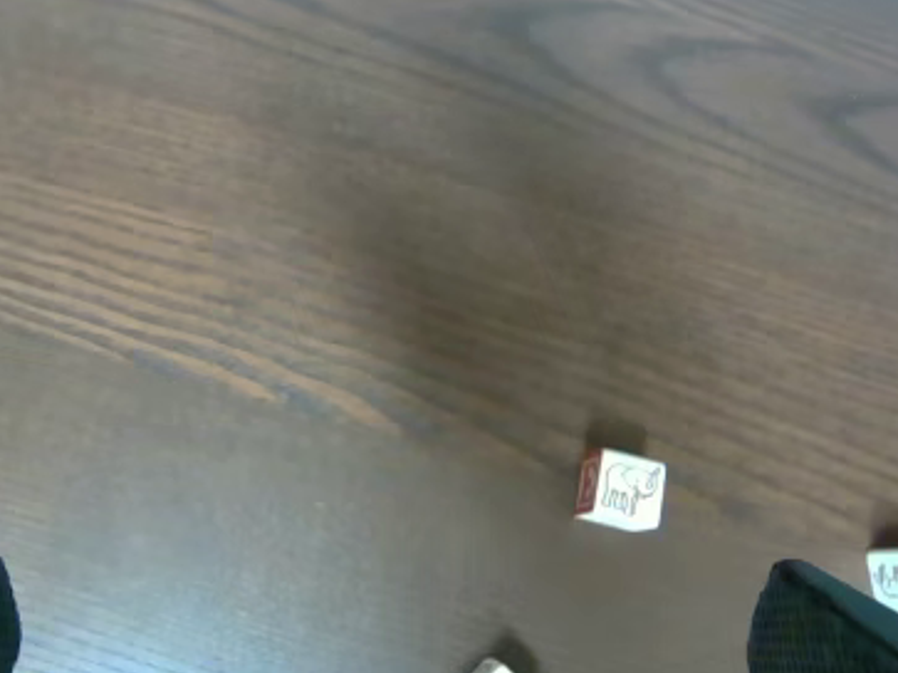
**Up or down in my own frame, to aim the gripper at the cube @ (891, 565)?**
You'd move down.

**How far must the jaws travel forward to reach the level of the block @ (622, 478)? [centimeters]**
Looks like 22.3 centimeters.

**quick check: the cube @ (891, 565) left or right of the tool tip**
Hmm, right.

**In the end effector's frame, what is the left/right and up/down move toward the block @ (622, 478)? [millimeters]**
It's 111 millimeters right and 154 millimeters down.

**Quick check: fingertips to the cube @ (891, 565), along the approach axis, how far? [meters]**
Around 0.214 meters to go.

